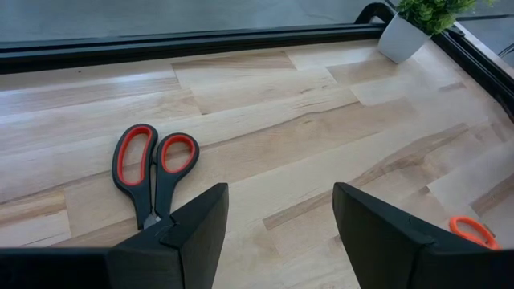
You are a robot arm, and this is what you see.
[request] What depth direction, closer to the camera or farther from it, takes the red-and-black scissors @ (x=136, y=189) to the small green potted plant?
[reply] Farther.
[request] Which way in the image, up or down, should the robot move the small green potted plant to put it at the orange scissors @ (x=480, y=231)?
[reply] Down.
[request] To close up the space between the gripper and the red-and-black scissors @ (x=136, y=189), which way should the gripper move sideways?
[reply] Left.
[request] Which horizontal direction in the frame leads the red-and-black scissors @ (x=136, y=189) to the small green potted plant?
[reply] Right.
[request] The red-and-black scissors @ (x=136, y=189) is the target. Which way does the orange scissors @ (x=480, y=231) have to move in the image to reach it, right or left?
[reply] Left.
